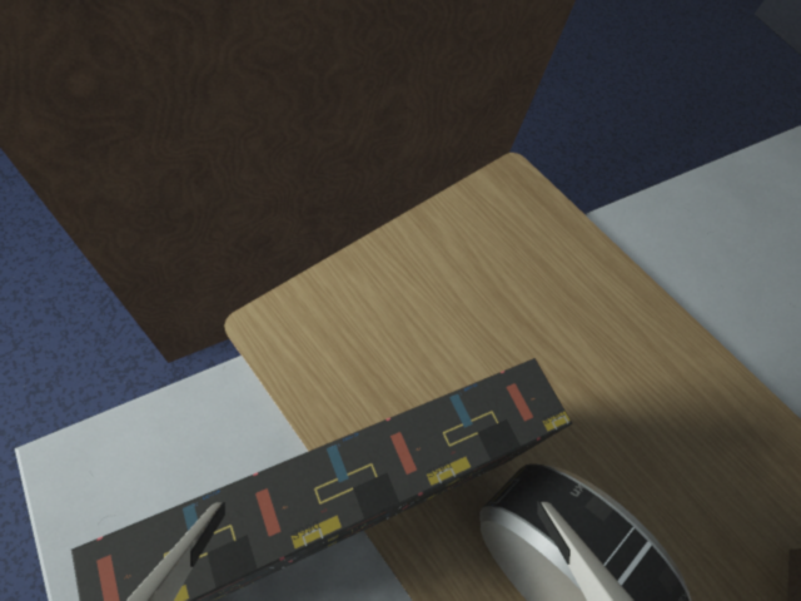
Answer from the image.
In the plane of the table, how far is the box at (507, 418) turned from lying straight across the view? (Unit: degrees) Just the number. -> 24
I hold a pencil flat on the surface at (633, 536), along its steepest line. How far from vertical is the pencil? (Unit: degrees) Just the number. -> 87
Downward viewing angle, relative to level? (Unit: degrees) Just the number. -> 62
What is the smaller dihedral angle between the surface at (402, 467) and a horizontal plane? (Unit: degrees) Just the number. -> 0
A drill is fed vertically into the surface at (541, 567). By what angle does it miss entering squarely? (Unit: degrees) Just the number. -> 90
